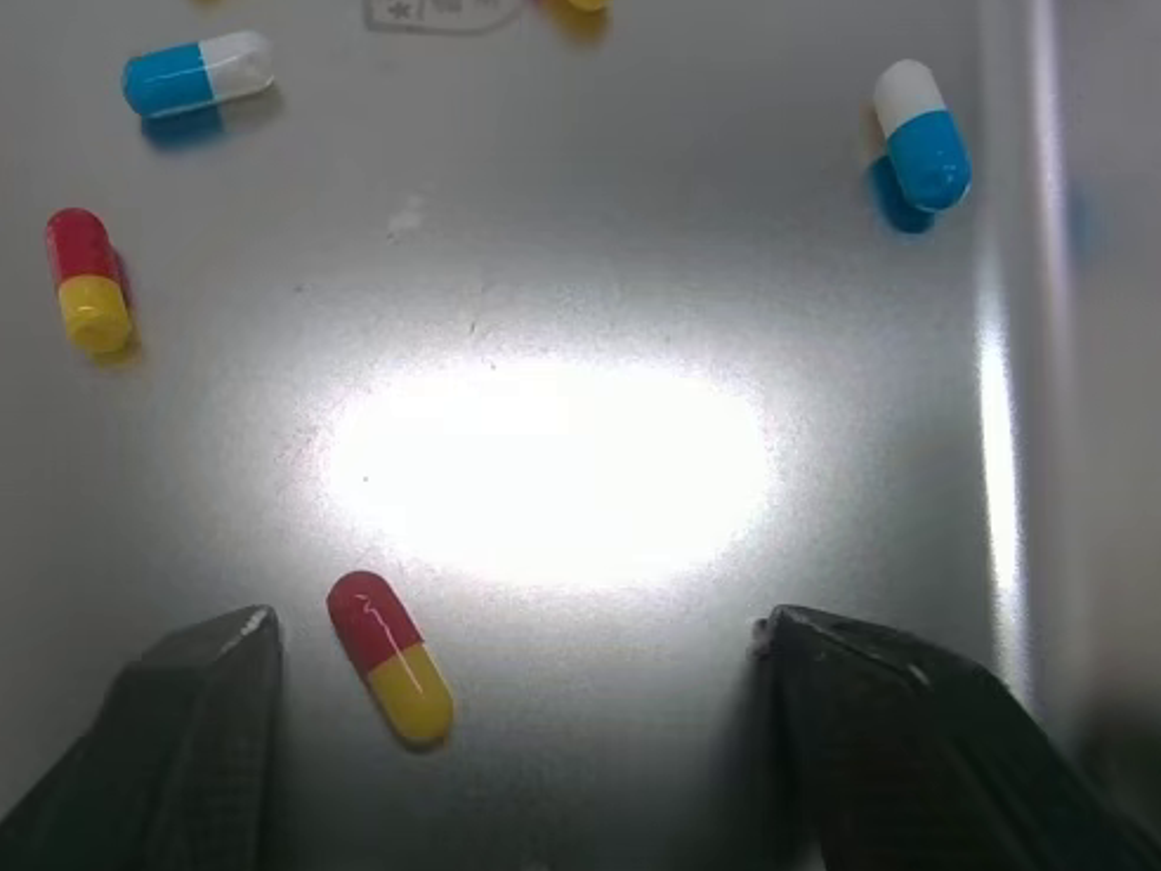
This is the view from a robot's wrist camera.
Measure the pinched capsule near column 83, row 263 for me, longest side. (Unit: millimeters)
Approx. 19 millimeters.
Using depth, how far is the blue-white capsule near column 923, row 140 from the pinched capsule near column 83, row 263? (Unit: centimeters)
Approx. 10.5 centimeters.
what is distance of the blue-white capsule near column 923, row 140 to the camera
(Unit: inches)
Approx. 4.5 inches.
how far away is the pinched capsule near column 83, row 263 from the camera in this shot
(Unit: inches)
Approx. 4.4 inches.
